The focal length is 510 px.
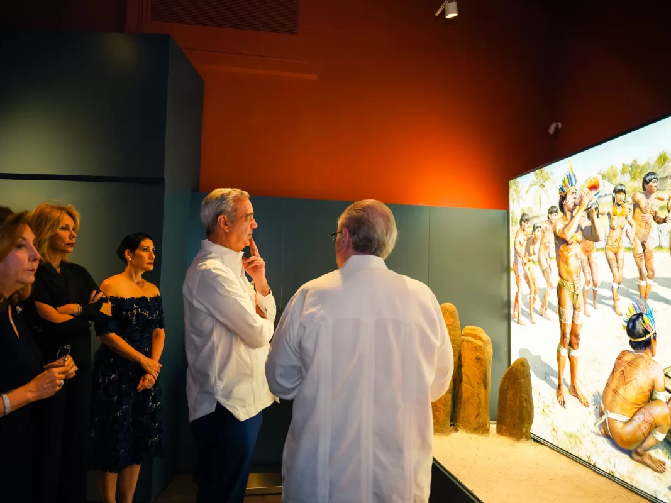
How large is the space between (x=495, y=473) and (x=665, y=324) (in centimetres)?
118

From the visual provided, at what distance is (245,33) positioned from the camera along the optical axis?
4.22 meters

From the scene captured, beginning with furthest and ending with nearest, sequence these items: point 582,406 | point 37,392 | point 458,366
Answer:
point 458,366 > point 582,406 > point 37,392

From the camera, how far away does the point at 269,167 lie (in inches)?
166

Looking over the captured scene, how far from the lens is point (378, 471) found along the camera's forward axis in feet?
5.13

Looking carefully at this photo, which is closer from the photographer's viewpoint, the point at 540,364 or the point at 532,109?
the point at 540,364

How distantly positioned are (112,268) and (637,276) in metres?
2.99

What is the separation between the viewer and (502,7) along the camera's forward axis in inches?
180

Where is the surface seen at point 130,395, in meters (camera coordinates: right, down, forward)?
(-1.08, 0.76, 2.67)

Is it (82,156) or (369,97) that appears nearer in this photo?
(82,156)

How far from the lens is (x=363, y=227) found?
1.65 meters

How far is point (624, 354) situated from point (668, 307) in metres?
0.37

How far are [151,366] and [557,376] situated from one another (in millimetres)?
2453

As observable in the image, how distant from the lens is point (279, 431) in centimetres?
368

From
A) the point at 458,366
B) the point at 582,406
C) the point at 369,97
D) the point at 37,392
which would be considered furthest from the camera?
the point at 369,97

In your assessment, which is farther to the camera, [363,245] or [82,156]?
[82,156]

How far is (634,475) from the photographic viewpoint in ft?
8.49

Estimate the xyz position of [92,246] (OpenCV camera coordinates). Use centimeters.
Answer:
(-152, -3, 314)

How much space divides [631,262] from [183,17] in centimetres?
371

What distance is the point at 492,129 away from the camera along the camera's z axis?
179 inches

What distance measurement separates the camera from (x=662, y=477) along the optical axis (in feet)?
7.94

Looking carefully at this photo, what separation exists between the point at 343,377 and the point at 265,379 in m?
0.68

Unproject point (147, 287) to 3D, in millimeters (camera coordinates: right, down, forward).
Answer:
(-1101, 212, 2955)
